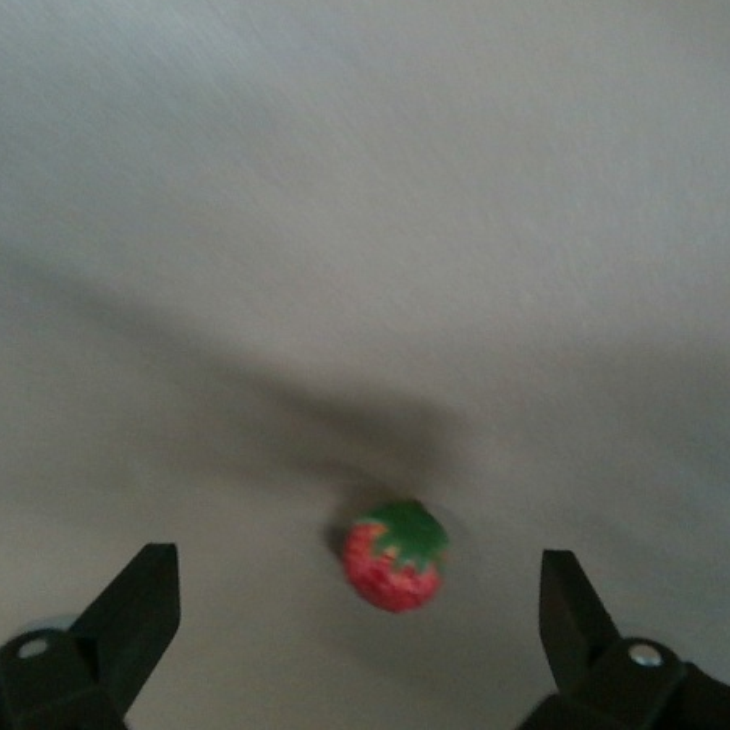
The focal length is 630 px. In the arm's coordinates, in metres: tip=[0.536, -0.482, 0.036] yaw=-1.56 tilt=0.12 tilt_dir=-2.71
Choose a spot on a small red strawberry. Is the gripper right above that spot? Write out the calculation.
Small red strawberry: at (397, 544)
Where the gripper would land: (361, 544)
Error right in the image: about 0.011 m
Error up in the image: about 0.001 m
Image right, in the arm's axes = (cos(yaw), sin(yaw)) = (cos(-1.56), sin(-1.56)) = (0.011, -1.000)
Image up, in the arm's axes = (-sin(yaw), cos(yaw)) = (1.000, 0.011)
Move = error right * image right + error up * image up = 0.011 * (0.011, -1.000) + 0.001 * (1.000, 0.011) = (0.001, -0.011) m
New position = tip + move = (0.536, -0.482) + (0.001, -0.011) = (0.537, -0.493) m
Distance to move = sqrt(0.001^2 + (-0.011)^2) = 0.011 m
Lined up (within 0.02 m)? 0.011 < 0.02, so yes
